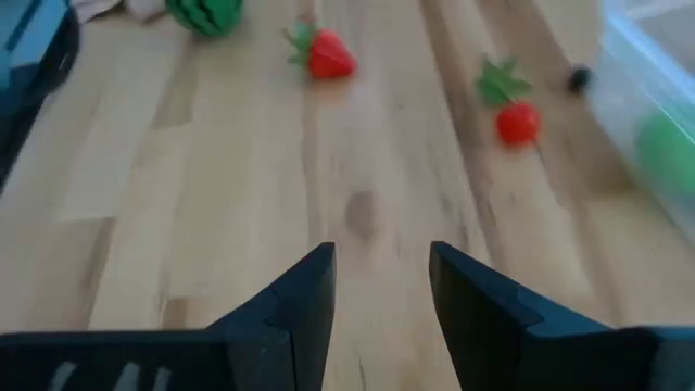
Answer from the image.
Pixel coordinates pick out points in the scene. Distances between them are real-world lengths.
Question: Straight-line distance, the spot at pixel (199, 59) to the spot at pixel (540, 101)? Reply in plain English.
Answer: Somewhere around 26.0 cm.

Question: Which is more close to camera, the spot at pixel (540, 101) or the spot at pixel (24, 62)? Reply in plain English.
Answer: The spot at pixel (540, 101) sits closer.

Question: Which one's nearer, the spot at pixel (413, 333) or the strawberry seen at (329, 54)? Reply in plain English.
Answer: The spot at pixel (413, 333) is nearer the lens.

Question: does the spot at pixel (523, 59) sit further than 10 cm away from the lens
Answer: Yes

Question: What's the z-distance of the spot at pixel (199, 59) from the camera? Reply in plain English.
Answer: 28.9 cm.

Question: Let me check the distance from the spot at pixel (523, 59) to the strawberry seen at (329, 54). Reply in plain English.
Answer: I'd say 13.6 cm.

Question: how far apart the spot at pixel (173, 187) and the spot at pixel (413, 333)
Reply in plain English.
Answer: I'd say 17.5 cm.

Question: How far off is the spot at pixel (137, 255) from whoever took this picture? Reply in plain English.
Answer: It's 21.1 cm away.

